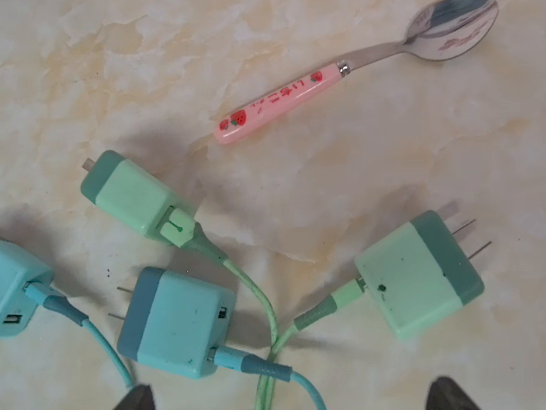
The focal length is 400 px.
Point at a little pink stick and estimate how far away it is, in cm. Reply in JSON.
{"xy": [249, 117], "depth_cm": 23.8}
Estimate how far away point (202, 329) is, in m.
0.192
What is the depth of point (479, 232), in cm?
21.1
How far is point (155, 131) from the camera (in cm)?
26.2
